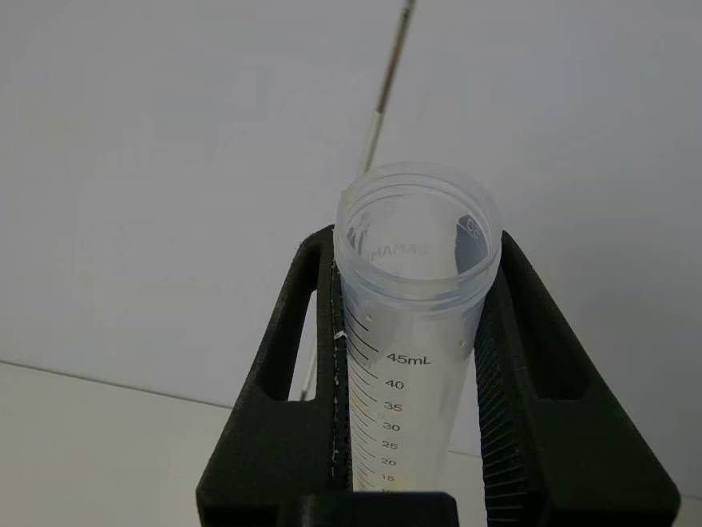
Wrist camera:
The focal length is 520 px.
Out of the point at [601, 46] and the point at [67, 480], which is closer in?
The point at [601, 46].
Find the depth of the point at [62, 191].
Around 305 millimeters.
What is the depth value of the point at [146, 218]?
Around 313 millimeters.
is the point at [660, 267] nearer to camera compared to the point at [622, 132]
No.
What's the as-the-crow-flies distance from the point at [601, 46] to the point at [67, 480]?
Around 428 millimeters.
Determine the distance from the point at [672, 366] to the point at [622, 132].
Around 198 millimeters.
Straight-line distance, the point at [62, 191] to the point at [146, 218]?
Around 49 millimeters.
